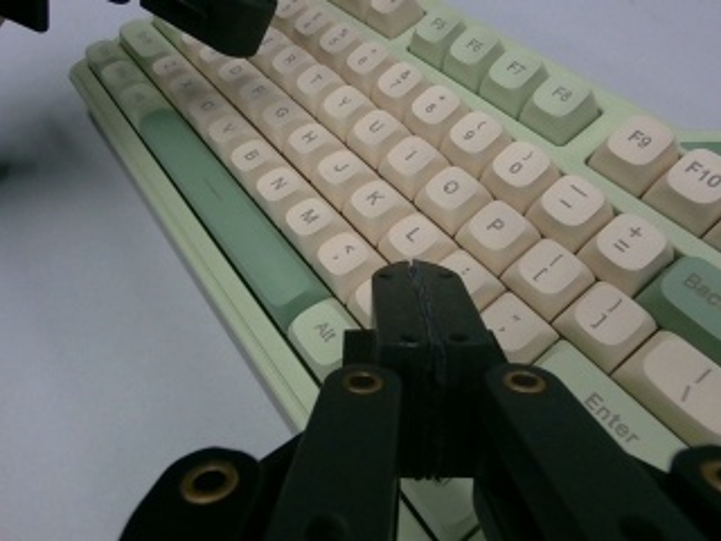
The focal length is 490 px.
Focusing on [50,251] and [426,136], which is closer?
[426,136]

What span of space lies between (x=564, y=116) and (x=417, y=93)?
5.0 cm

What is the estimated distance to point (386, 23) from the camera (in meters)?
0.194

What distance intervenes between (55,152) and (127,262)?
0.093 metres

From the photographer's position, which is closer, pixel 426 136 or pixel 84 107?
pixel 426 136

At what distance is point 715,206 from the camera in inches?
4.85

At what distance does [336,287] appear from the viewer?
14.1cm

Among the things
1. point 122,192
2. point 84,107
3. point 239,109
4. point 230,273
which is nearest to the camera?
point 230,273

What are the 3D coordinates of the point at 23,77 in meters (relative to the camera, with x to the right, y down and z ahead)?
(-0.196, -0.112, 0.287)

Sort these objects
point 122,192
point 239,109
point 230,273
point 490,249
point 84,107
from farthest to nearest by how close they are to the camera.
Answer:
point 84,107 > point 122,192 > point 239,109 > point 230,273 > point 490,249

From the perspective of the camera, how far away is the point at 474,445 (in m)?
0.072

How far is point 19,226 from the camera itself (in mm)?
220

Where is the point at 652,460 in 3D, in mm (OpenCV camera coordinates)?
(62, 40, 102)

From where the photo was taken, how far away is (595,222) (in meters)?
0.131

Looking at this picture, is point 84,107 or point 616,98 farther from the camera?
point 84,107

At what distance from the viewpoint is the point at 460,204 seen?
5.67 inches

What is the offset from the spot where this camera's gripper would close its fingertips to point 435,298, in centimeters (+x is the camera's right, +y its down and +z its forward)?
(0.2, -0.2, -3.2)

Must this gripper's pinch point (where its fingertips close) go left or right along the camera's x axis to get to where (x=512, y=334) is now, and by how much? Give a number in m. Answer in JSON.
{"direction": "right", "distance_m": 0.027}

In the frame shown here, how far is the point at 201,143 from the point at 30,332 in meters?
0.097

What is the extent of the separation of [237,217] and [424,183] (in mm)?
62

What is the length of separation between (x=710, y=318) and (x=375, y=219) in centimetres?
8.9

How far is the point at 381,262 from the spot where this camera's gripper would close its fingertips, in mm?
33

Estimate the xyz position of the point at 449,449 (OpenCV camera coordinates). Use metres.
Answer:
(0.013, 0.027, 0.074)

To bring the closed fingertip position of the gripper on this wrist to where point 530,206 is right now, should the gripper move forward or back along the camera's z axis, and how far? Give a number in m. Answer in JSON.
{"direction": "forward", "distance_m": 0.030}

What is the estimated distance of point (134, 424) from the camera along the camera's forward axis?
6.30 inches

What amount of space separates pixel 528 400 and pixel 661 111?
17.8 cm

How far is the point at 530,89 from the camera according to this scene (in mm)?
157
